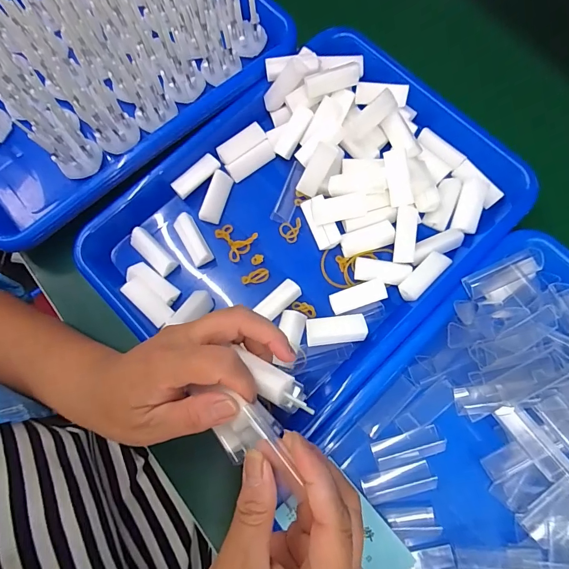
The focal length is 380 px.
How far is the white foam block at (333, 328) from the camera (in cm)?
29.8
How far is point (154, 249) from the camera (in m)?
0.322
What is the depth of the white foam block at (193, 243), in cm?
33.1
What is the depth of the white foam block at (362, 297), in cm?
31.2
